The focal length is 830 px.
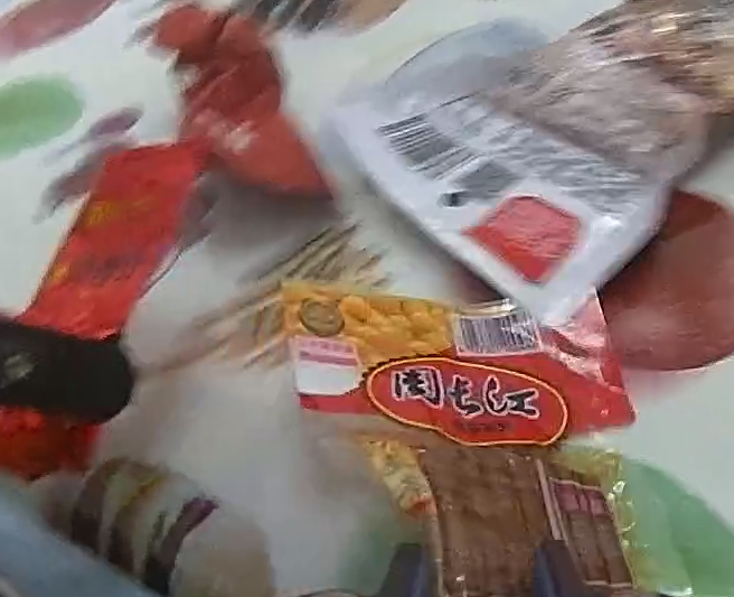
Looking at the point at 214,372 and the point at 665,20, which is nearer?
the point at 214,372

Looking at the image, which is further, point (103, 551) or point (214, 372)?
point (214, 372)

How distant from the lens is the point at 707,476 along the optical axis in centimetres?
20.3

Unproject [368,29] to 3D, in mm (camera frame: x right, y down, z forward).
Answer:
(-1, -131, 393)

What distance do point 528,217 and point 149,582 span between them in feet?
0.524

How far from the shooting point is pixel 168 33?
1.075ft

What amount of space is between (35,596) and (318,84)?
0.243 meters

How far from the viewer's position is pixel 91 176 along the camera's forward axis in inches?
13.47

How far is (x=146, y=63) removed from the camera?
40.7cm

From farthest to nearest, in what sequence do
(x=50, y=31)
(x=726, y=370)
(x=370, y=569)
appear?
(x=50, y=31) → (x=726, y=370) → (x=370, y=569)

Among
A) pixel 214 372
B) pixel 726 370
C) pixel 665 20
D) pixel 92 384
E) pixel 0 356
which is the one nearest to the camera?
pixel 0 356

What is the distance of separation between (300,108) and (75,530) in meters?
0.200

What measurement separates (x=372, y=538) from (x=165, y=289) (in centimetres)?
12.5

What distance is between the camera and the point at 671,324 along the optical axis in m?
0.240

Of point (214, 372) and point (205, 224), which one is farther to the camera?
point (205, 224)

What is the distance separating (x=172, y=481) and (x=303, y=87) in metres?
0.199

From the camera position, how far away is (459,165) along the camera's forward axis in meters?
0.282

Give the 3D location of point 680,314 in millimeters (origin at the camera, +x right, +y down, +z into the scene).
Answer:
(96, 4, 242)

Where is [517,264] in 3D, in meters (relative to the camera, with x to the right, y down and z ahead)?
(0.045, -0.010, 0.249)

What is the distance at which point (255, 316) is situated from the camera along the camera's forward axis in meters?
0.268

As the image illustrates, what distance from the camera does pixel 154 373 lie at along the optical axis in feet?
0.854

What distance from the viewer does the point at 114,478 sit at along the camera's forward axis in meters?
0.239

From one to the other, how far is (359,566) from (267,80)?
0.682 ft
